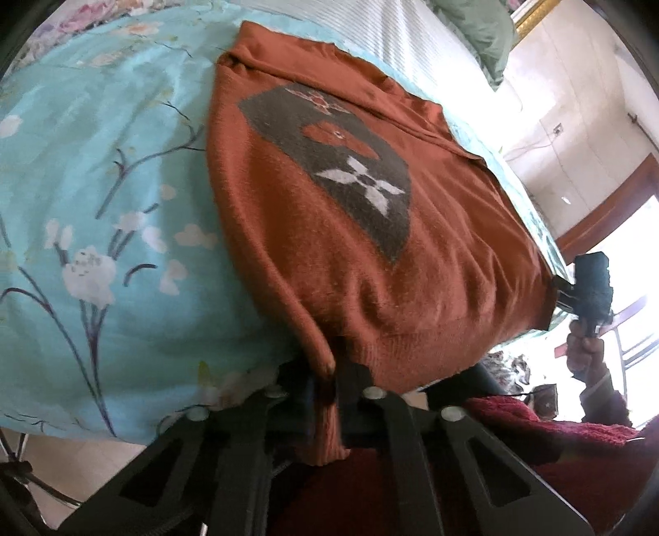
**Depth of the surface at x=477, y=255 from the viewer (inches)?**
7.4 in.

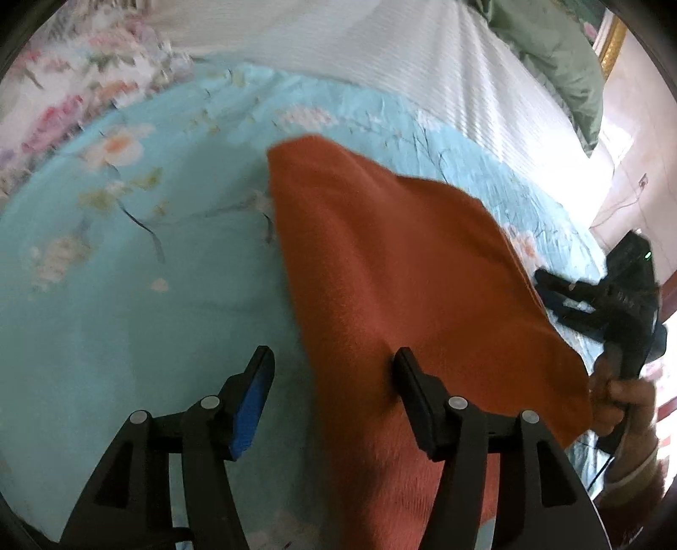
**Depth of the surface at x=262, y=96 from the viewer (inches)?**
10.9 in.

